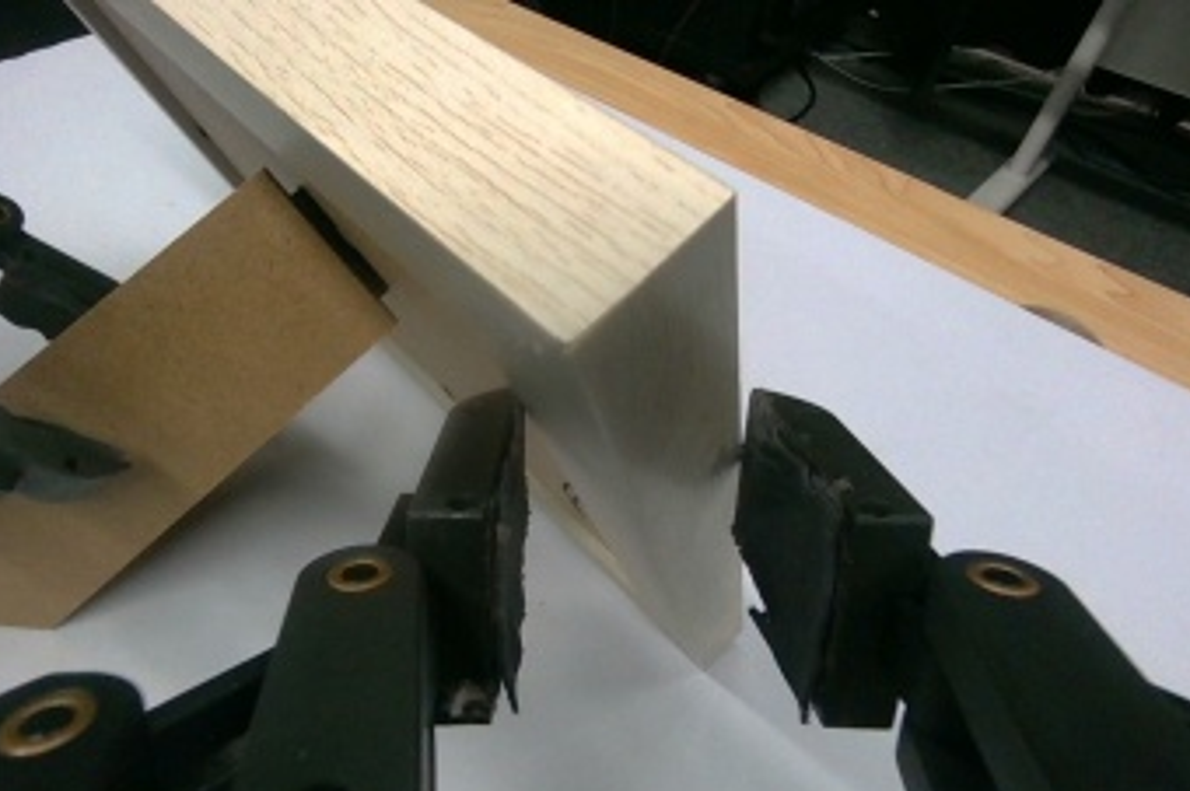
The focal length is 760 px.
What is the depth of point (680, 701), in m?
0.225
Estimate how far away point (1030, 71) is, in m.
1.589
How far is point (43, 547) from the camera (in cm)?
21.0
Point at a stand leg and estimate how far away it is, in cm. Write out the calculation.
Location: (148, 400)
Opposite edges: (49, 348), (184, 513)
Size in pixels = √((184 − 49)² + (513 − 348)²) = 213 px
Physical size ≈ 5.1 cm
Depth = focal length × physical size / size in pixels = 760 × 5.1 / 213 = 18.2 cm
